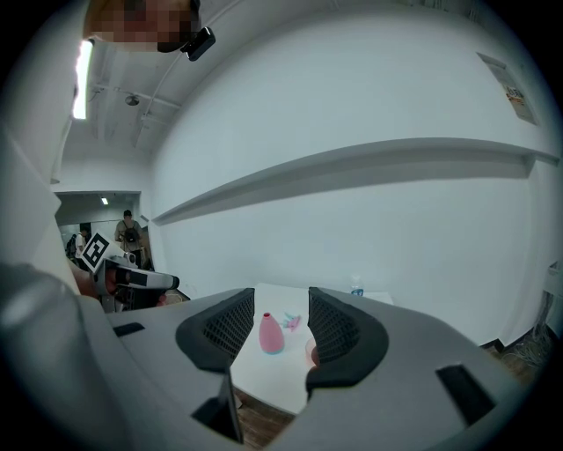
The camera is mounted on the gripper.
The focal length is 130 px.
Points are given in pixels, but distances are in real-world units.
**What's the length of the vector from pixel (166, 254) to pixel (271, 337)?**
2.914 metres

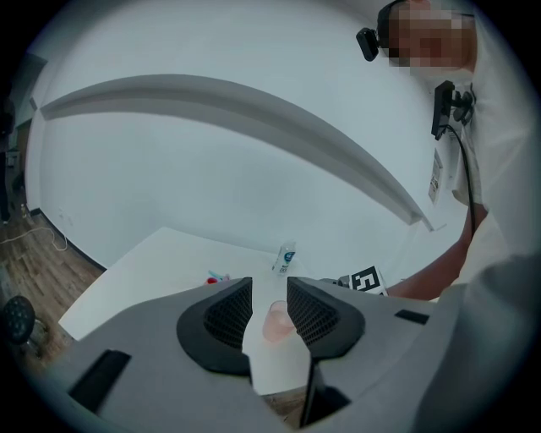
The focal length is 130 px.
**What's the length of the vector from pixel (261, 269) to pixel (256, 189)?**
0.400 metres

